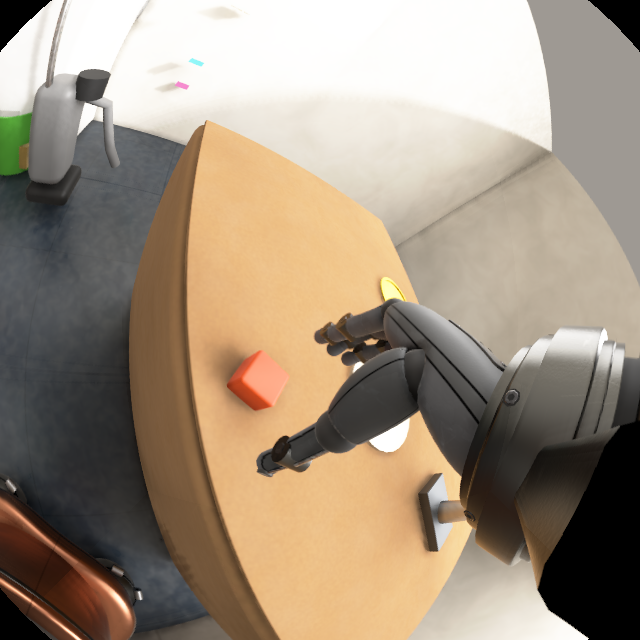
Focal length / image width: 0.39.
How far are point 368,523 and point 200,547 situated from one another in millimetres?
192

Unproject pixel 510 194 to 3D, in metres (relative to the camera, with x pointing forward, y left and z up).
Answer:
(2.070, -2.207, 1.454)

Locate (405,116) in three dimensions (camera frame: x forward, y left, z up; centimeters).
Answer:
(138.1, -64.3, 153.1)

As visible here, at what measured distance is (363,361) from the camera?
0.597ft

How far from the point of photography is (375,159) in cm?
177.3

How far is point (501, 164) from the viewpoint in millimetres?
1875

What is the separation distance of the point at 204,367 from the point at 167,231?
21.3 cm

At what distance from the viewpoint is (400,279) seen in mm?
627

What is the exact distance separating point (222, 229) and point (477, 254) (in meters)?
2.92

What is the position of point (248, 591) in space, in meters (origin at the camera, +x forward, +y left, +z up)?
(0.117, 0.061, -0.232)

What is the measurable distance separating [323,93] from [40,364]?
1.96m

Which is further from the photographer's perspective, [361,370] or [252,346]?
[252,346]

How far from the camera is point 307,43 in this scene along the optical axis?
794mm

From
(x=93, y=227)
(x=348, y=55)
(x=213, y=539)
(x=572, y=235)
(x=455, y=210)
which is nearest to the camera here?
(x=213, y=539)

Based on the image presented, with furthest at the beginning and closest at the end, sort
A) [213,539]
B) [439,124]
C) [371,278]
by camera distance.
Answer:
[439,124]
[371,278]
[213,539]

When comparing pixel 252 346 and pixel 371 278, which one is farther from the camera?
pixel 371 278

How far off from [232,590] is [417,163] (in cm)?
259.1

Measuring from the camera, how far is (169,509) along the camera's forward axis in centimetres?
25.9

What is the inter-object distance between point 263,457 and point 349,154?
211.3 cm

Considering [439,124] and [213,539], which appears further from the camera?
[439,124]

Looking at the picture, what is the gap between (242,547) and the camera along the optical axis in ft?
0.44

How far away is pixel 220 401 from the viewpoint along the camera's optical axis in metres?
0.19

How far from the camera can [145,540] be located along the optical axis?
1.394 feet
